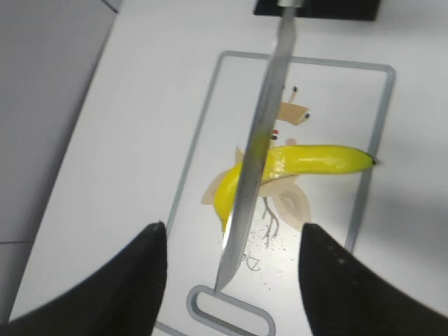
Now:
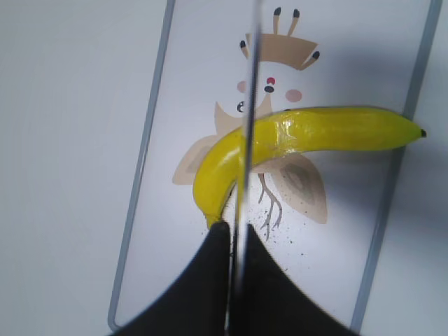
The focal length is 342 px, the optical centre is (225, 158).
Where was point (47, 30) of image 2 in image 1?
[128, 95]
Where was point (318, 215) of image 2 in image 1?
hidden
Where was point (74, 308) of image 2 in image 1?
hidden
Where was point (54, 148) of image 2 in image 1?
[120, 175]
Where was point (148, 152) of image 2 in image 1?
[185, 179]
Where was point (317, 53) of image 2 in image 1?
[308, 115]
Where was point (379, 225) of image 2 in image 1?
[350, 239]
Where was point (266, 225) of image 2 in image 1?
[266, 236]
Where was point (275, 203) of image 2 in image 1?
[274, 219]
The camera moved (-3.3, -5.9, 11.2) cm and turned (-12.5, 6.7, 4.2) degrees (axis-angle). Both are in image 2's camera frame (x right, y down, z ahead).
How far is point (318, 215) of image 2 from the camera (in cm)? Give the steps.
Match in image 1: hidden, so can't triangulate
Depth by eye ≈ 29.0 cm
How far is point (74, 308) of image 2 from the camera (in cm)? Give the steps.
Match in image 1: hidden, so can't triangulate
Depth by eye ≈ 37.7 cm
